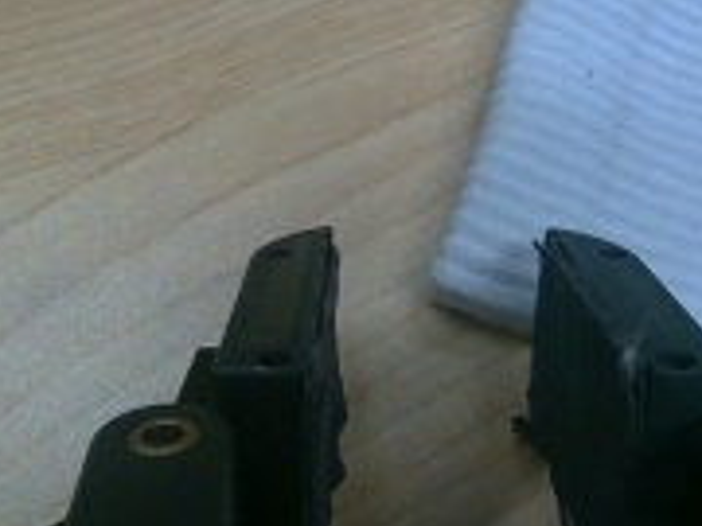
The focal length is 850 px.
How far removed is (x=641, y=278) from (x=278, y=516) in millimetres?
42

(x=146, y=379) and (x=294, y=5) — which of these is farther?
(x=294, y=5)

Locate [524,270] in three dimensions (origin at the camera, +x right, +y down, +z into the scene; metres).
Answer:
(0.022, 0.001, 0.105)

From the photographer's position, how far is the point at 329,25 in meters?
0.135

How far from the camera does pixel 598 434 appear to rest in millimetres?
77

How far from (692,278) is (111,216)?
0.081 metres

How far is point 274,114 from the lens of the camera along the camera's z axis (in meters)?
0.128

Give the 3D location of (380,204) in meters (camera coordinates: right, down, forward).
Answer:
(0.004, -0.008, 0.122)

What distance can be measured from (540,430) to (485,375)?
10mm

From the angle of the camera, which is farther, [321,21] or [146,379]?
[321,21]

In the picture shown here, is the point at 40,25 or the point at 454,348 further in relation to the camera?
the point at 40,25

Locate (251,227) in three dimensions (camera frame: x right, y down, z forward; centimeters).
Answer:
(-1.4, -0.5, 12.1)

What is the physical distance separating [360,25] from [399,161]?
0.084ft

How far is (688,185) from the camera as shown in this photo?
11.9cm

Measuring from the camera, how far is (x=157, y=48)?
0.134 metres

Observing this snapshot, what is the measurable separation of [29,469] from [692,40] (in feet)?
0.371

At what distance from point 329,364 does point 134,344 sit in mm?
41

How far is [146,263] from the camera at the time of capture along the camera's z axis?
0.119 metres

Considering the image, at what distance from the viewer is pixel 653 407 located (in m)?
0.070

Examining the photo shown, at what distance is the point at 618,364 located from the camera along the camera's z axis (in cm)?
7.2

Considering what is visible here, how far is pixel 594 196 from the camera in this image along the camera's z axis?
11.7cm
